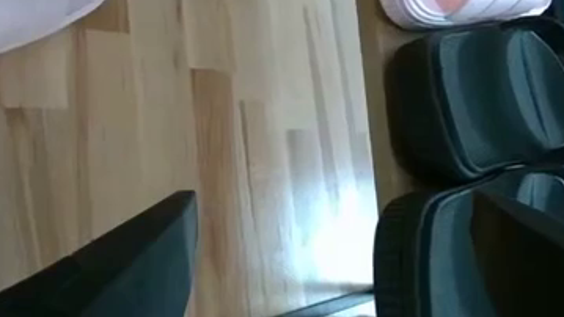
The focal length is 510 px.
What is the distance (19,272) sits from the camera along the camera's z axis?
0.867 feet

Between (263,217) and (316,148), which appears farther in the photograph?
(316,148)

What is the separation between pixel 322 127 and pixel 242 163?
10.3 centimetres

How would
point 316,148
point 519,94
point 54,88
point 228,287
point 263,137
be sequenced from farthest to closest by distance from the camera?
point 316,148 → point 263,137 → point 228,287 → point 519,94 → point 54,88

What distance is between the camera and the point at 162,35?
0.344 metres

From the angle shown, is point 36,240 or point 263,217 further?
point 263,217

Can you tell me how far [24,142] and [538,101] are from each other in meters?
0.321

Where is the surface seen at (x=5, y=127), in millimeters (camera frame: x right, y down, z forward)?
(-144, -16, 266)

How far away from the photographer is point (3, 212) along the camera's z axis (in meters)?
0.262

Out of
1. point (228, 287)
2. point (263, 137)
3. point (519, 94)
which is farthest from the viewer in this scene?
point (263, 137)

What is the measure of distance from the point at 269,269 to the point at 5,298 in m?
0.332

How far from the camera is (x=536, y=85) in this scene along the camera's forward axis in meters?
0.342

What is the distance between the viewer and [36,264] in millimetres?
270

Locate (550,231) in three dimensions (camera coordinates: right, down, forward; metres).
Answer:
(0.044, 0.012, 0.082)

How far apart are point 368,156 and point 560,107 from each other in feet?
0.616

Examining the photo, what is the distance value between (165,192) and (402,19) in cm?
18.2

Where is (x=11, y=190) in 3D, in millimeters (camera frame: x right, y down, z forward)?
(-139, 16, 265)

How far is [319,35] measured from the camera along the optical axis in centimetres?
47.2

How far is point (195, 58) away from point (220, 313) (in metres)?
0.177

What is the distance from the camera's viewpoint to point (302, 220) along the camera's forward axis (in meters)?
0.421

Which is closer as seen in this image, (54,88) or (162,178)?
(54,88)

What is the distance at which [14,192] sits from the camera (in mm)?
266

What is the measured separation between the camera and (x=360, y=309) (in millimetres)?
460
